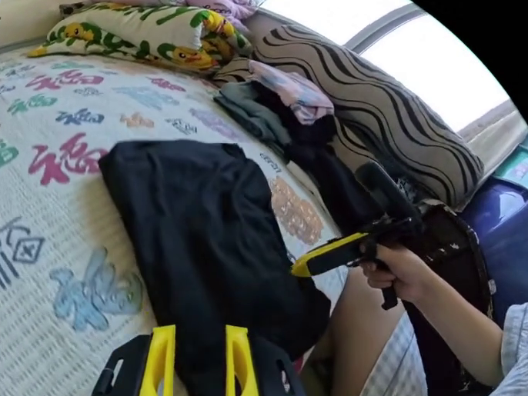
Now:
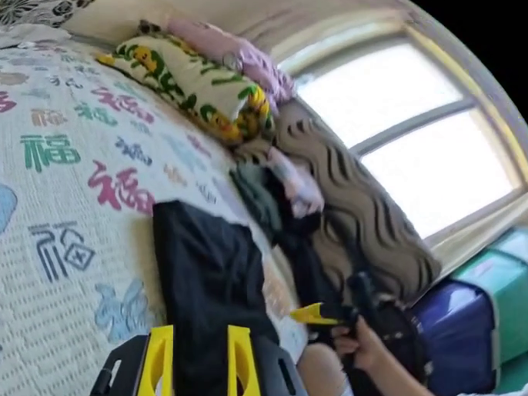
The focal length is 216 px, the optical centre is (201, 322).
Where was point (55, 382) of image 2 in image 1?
[29, 388]
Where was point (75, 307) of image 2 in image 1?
[32, 306]
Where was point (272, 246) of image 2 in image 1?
[285, 162]
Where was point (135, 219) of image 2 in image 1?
[88, 183]
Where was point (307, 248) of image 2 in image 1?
[329, 157]
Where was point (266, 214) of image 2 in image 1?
[268, 130]
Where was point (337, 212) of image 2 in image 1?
[352, 112]
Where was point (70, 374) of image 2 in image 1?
[40, 377]
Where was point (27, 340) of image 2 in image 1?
out of view
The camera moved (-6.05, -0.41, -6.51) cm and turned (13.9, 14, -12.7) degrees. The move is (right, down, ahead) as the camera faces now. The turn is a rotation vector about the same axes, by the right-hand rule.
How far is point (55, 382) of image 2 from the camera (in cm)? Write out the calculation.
Same point in image 1: (29, 388)
Lens distortion: too large to triangulate
Estimated depth ≈ 15.4 cm
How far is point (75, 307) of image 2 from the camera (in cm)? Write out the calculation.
Same point in image 1: (32, 306)
Lens distortion: too large to triangulate
Estimated depth ≈ 18.5 cm
